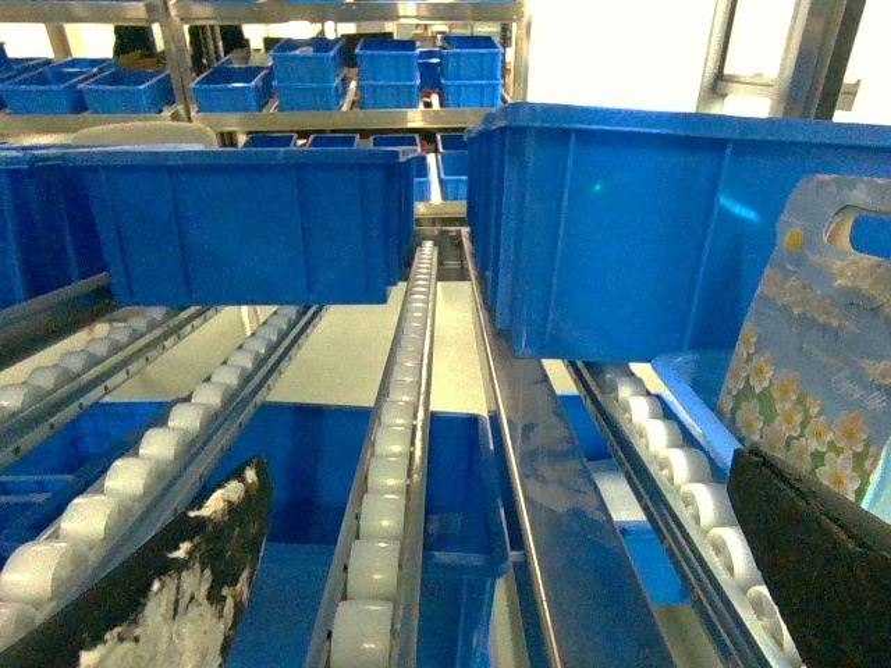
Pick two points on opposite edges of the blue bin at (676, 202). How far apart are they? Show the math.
Real size ≈ 16.1 cm
Edge pixels: (668, 350), (682, 114)
Size in pixels = sqrt((682 - 668)^2 + (350 - 114)^2) = 236 px
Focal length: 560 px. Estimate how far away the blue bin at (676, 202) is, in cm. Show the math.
Distance = focal length * real size / size in pixels = 560 * 16.1 / 236 = 38.2 cm
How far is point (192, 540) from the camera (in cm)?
7.5
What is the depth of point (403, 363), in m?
0.467
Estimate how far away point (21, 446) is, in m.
0.445
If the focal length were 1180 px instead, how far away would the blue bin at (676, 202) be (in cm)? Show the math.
Distance = focal length * real size / size in pixels = 1180 * 16.1 / 236 = 80.5 cm
